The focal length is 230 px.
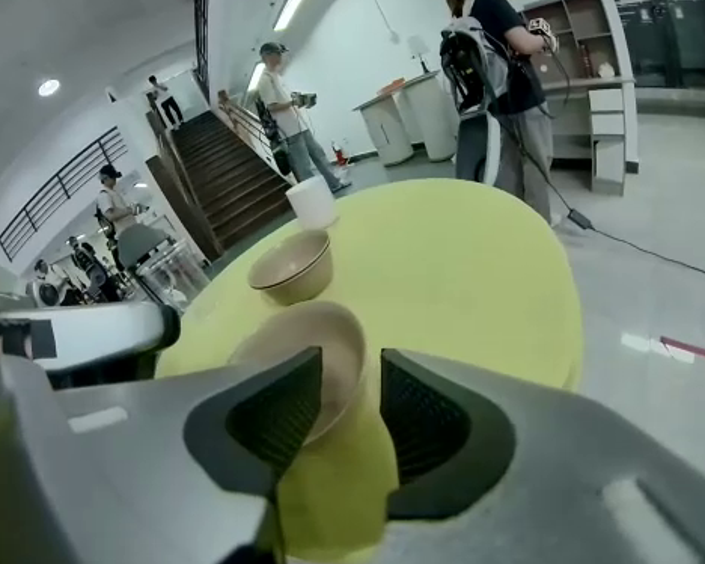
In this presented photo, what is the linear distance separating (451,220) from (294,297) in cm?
22.7

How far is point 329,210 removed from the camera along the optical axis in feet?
1.42

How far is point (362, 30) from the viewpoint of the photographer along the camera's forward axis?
161.6 centimetres

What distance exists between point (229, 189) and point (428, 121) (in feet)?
9.12

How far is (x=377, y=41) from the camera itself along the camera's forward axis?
1.63m

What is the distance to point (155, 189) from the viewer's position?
1775 mm

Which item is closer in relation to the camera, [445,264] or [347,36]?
[445,264]

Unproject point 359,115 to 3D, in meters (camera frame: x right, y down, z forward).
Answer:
(0.099, -2.360, 2.707)

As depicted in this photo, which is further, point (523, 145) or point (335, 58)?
point (335, 58)

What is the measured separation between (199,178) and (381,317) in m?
4.15

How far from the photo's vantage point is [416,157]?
2.21 m

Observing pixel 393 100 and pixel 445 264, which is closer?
pixel 445 264

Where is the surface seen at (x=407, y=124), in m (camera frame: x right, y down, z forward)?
(0.645, -1.782, 2.177)

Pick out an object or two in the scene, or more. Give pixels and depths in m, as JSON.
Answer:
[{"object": "white cup", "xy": [309, 202], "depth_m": 0.414}]

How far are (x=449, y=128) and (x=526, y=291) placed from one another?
2074 millimetres

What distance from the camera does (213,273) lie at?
205.6 centimetres

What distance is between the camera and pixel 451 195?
34.1 cm

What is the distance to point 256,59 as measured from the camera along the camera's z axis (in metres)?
2.70
